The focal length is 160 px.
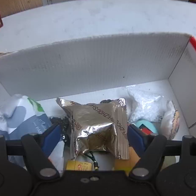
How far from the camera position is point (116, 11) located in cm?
38.0

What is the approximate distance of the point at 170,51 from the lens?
0.204m

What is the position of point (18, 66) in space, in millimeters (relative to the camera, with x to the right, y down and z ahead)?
(-98, -37, 173)

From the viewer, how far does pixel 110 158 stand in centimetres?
20.6

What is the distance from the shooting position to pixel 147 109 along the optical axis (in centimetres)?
21.7

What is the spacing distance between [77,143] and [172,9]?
49.2 cm

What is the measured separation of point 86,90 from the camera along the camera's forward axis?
0.818ft

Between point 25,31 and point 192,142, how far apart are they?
40.2 centimetres

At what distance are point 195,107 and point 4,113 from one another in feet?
0.847

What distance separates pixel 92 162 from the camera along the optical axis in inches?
7.35

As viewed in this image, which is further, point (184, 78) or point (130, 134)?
point (184, 78)

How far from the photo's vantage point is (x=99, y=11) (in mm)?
379

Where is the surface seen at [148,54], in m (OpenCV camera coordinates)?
(0.070, -0.059, 0.204)

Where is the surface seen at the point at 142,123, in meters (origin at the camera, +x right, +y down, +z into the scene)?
(0.061, 0.036, 0.211)

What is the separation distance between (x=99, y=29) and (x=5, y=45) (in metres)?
0.231

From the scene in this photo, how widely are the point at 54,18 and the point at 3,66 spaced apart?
0.854ft

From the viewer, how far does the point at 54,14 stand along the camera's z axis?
37.2cm

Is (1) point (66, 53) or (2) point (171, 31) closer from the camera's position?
(1) point (66, 53)

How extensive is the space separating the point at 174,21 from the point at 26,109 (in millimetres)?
437

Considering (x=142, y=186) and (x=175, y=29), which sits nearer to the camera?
(x=142, y=186)

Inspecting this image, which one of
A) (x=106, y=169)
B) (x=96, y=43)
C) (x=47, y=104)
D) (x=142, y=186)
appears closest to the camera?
(x=142, y=186)

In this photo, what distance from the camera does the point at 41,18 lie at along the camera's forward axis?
1.195 ft

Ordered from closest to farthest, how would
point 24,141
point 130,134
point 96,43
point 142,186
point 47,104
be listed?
point 142,186 → point 24,141 → point 130,134 → point 96,43 → point 47,104
